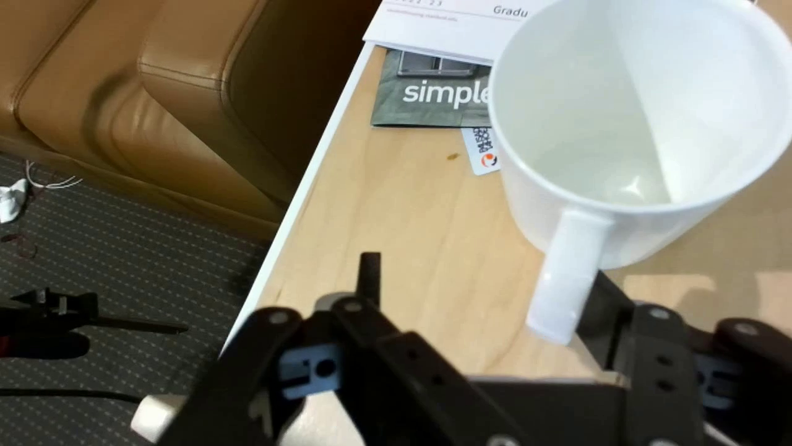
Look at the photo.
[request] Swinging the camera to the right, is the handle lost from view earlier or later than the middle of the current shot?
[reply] later
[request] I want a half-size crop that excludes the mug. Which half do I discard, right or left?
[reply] right
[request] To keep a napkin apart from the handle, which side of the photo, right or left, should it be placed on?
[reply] left
